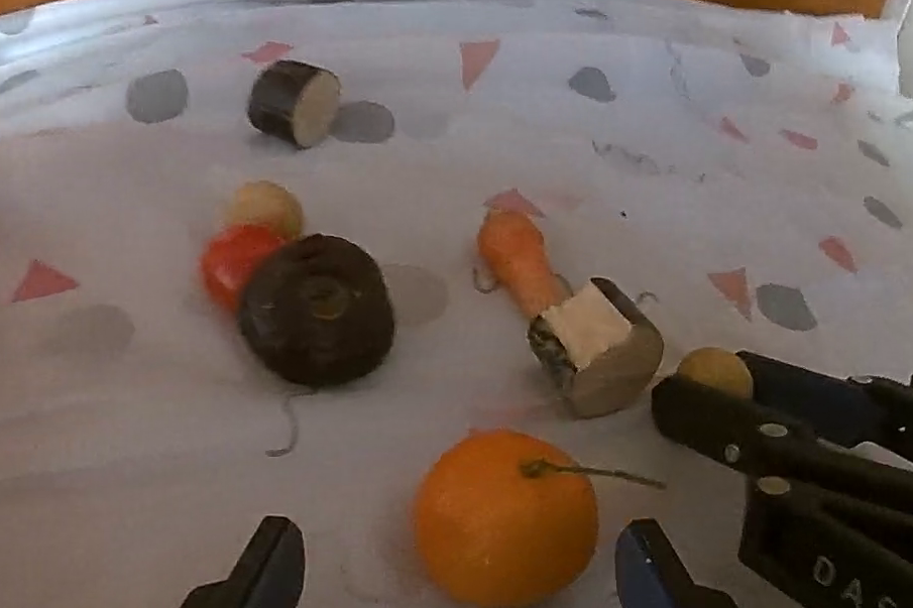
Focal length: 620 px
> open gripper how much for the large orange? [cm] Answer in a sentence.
A gripper closing on the large orange needs an opening of about 4.0 centimetres.
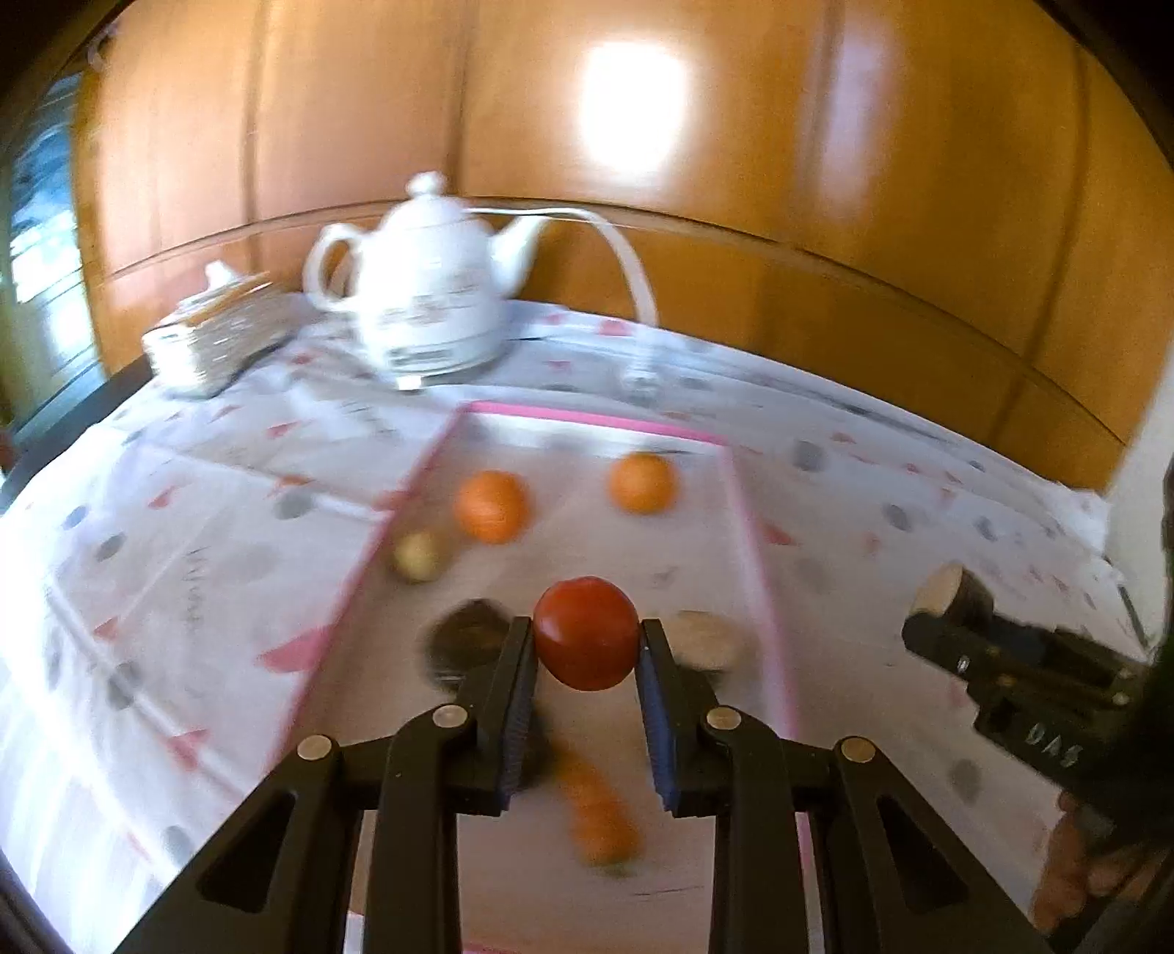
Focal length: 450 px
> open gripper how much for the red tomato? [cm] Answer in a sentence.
A gripper closing on the red tomato needs an opening of about 2.7 centimetres.
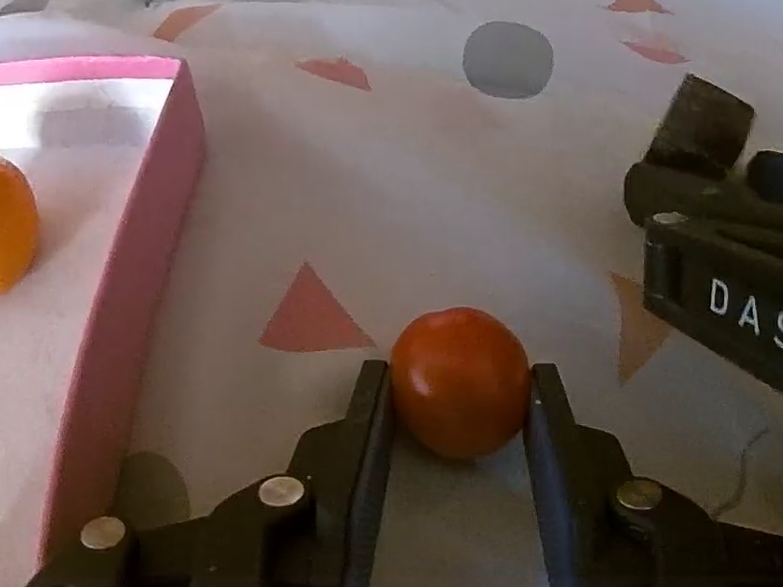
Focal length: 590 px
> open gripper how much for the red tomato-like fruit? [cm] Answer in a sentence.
A gripper closing on the red tomato-like fruit needs an opening of about 2.6 centimetres.
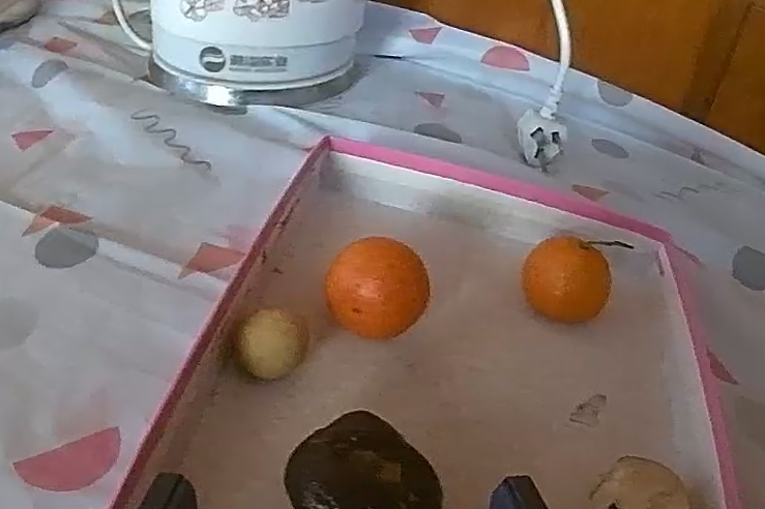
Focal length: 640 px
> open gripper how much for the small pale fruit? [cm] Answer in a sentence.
A gripper closing on the small pale fruit needs an opening of about 2.7 centimetres.
